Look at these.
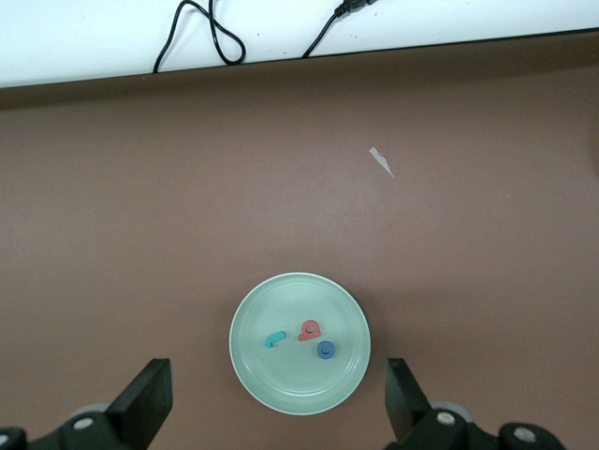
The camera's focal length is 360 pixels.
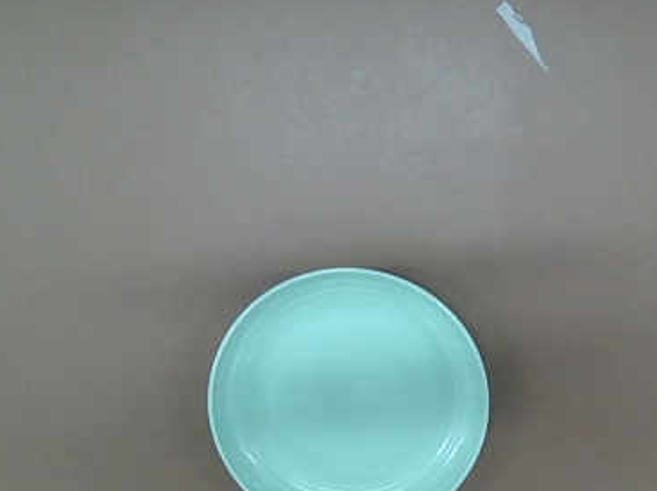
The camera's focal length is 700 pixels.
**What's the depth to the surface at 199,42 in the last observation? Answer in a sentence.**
The camera sees the surface at 199,42 in the last observation at a depth of 49.3cm.

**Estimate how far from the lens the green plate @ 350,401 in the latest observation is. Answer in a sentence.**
The green plate @ 350,401 in the latest observation lies at roughly 50.4cm from the camera.

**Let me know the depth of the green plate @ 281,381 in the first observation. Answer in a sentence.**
The green plate @ 281,381 in the first observation sits 52.2cm from the camera.

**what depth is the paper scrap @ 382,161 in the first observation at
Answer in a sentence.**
The distance from the camera to the paper scrap @ 382,161 in the first observation comes out to 52.5cm.

